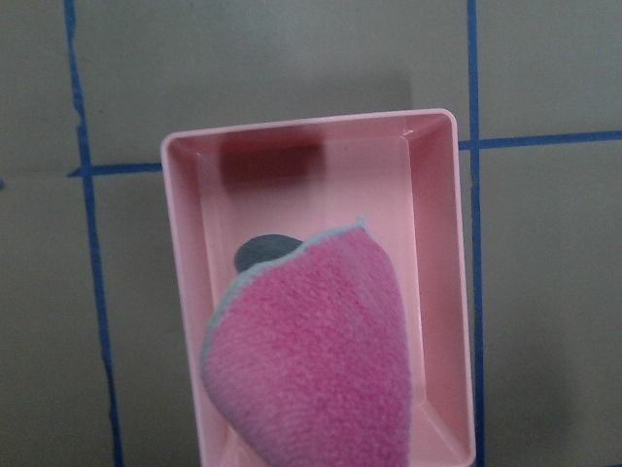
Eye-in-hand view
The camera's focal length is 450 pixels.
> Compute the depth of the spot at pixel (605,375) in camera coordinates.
0.531 m
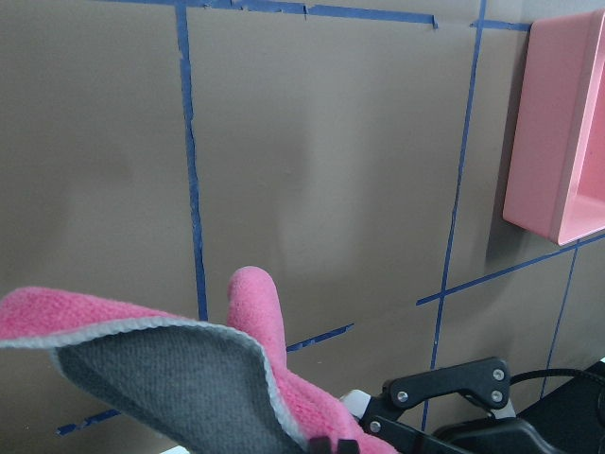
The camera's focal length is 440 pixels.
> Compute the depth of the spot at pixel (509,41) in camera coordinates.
0.605 m
